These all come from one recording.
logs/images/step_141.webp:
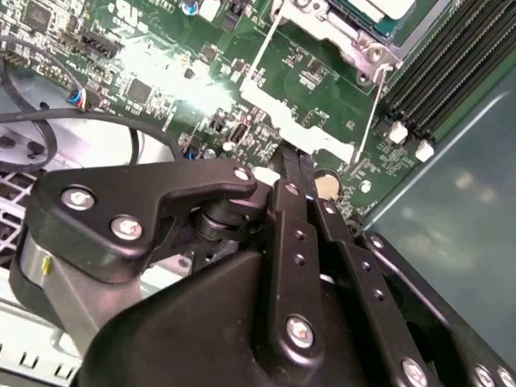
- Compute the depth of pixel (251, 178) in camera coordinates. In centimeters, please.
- Roughly 11.5 centimeters.
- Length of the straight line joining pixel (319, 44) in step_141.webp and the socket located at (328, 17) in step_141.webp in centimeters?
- Roughly 1.5 centimeters.
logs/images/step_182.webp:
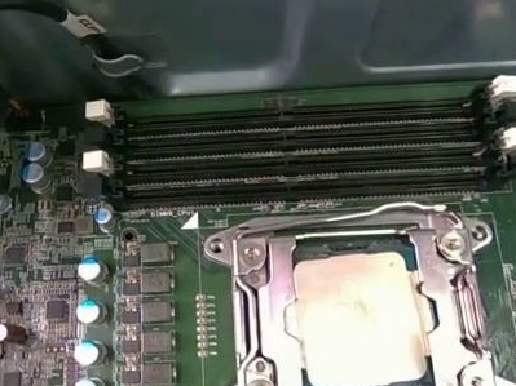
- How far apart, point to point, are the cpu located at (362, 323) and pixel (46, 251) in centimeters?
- Roughly 11.5 centimeters.
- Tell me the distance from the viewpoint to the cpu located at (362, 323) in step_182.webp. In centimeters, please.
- Roughly 16.9 centimeters.
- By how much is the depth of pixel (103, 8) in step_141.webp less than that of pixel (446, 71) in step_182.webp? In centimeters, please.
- 3.8 centimeters.
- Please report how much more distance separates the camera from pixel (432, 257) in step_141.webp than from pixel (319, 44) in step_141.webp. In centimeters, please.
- Roughly 3.5 centimeters.
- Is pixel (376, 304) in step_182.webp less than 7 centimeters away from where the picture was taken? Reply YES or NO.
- NO.
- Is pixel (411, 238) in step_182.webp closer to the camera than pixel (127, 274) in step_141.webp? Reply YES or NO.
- NO.
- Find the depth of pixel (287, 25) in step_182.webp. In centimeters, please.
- Roughly 17.7 centimeters.
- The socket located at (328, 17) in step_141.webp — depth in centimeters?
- Roughly 16.3 centimeters.
